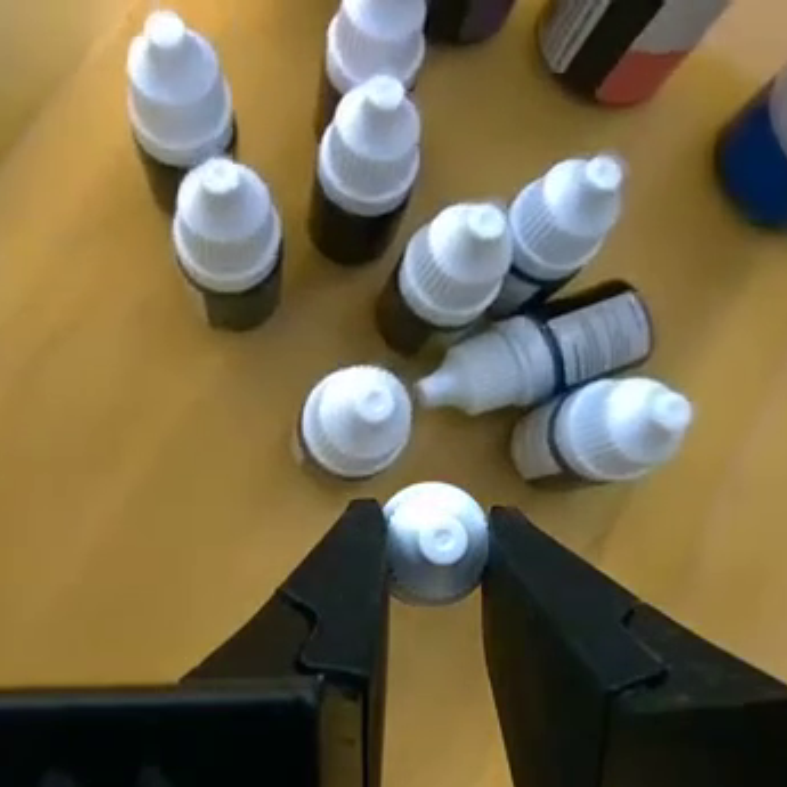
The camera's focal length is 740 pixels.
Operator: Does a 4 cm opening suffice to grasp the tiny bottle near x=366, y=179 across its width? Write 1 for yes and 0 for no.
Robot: 1
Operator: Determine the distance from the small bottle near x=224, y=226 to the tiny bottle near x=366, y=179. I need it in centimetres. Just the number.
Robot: 2.7
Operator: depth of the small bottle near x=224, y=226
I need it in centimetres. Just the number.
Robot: 11.4
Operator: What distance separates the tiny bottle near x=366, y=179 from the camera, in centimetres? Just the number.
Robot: 12.5
